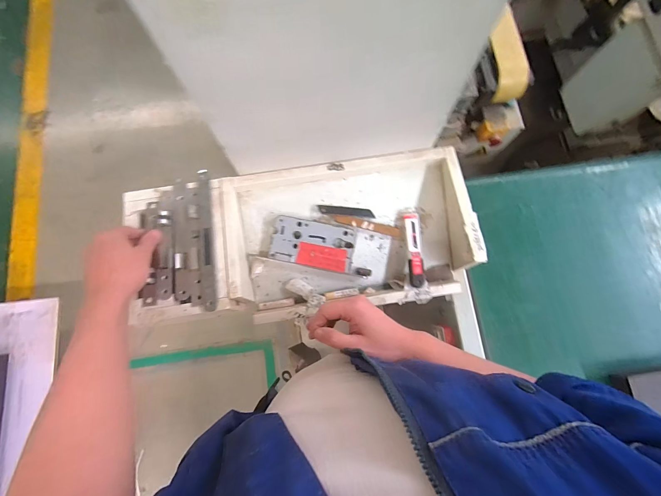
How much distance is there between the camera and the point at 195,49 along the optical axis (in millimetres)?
286

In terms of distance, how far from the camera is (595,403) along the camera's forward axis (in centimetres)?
25.7

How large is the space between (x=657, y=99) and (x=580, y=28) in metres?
0.560

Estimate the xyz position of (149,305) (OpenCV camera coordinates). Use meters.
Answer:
(-0.275, 0.087, 0.464)

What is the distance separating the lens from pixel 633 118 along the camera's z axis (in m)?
1.358

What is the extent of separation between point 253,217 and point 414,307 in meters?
1.280

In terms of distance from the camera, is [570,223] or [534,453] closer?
[534,453]

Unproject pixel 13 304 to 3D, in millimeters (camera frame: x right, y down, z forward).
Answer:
(-1570, 281, 1509)

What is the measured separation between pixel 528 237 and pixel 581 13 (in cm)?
146.3

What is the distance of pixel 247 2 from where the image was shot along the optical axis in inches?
10.51

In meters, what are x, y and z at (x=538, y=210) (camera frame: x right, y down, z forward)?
(0.526, -0.095, 0.772)

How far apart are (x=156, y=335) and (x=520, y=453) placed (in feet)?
5.654

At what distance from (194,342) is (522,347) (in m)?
1.518

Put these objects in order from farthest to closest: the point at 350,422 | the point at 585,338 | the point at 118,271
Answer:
the point at 585,338, the point at 118,271, the point at 350,422

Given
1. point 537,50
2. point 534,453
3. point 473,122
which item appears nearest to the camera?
point 534,453

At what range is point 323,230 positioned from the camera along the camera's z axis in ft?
1.713

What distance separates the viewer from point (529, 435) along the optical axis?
0.190m

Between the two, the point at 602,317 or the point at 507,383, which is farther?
the point at 602,317

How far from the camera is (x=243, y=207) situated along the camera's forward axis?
530 millimetres

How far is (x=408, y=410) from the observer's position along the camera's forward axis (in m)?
0.204

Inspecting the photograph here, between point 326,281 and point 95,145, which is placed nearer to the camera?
point 326,281

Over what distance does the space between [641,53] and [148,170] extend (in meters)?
2.441

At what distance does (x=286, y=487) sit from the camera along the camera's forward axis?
0.629 ft
